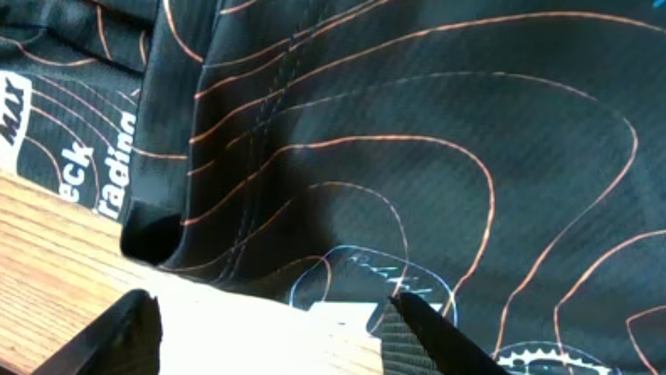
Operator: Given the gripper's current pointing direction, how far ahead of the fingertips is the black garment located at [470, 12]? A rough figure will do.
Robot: 0.03m
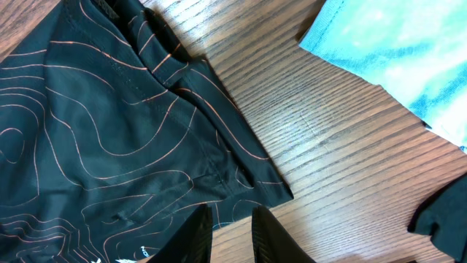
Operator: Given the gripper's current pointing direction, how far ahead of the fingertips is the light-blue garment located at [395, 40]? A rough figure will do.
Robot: 0.08m
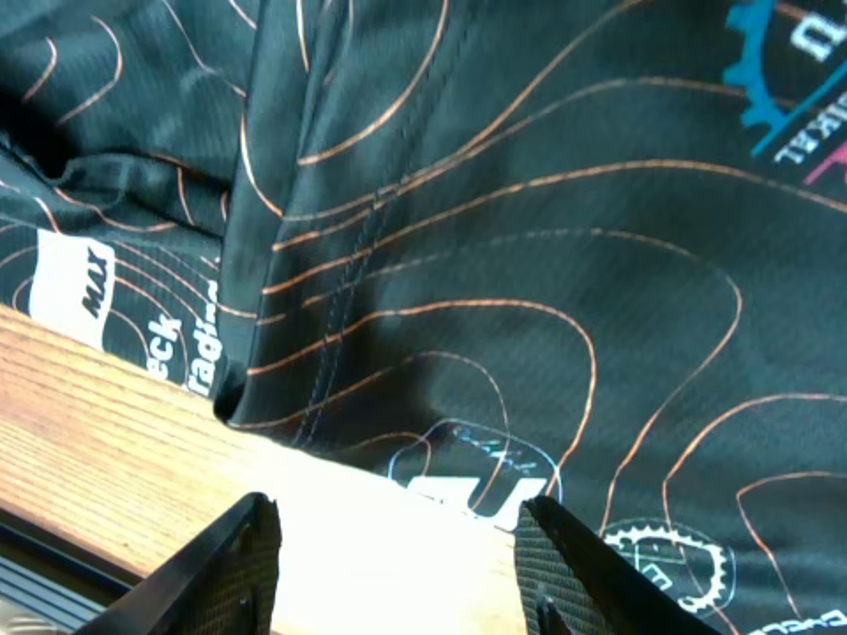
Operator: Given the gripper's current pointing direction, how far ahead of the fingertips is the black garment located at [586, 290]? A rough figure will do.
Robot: 0.04m
